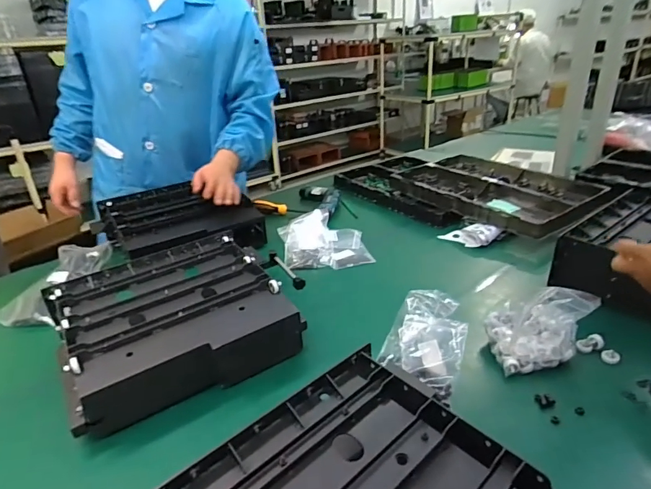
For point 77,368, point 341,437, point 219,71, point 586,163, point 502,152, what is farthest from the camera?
point 502,152

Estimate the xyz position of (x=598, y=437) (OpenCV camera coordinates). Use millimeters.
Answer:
(338, 238, 533)

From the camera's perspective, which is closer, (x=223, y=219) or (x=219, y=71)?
(x=223, y=219)

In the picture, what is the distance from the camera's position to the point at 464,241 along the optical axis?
103.5 cm

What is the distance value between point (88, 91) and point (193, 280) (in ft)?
2.588

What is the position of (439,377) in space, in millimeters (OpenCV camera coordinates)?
(163, 190, 616)

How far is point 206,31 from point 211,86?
0.431ft

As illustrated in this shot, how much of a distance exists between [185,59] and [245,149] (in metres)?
0.262

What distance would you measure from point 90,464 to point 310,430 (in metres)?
0.330

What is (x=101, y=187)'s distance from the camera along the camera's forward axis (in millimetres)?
1290

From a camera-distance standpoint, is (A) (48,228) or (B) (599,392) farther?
(A) (48,228)

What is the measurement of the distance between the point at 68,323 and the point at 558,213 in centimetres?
102.4

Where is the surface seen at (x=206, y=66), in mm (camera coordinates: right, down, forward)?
(-310, -463, 1119)

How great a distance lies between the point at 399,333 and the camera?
2.276 ft

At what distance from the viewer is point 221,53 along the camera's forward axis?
3.679 feet

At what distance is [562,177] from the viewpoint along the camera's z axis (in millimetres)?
1219

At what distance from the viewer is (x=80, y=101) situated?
4.010 feet

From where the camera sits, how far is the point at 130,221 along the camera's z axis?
1040 millimetres

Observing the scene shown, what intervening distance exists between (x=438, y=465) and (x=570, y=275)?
1.677ft

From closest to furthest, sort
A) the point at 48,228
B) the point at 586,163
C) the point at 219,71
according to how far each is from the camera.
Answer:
the point at 219,71
the point at 586,163
the point at 48,228

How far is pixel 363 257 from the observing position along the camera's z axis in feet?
3.343

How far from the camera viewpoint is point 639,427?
0.553 metres

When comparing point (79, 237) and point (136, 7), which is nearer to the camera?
point (136, 7)
